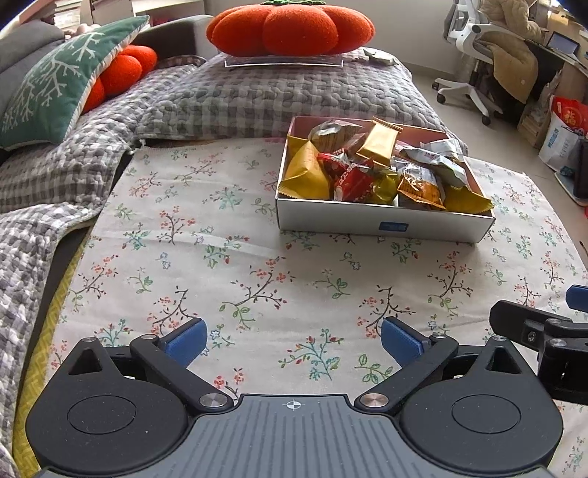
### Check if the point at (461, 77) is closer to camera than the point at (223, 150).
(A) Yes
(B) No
(B) No

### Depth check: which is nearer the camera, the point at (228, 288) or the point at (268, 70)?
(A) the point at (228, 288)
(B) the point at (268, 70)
(A) the point at (228, 288)

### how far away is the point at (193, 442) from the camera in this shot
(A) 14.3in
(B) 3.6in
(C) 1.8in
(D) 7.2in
(C) 1.8in

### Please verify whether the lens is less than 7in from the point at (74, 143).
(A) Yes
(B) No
(B) No

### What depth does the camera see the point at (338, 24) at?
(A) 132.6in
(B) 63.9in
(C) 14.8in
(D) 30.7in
(C) 14.8in

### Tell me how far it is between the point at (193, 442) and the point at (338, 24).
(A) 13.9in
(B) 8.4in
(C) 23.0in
(C) 23.0in

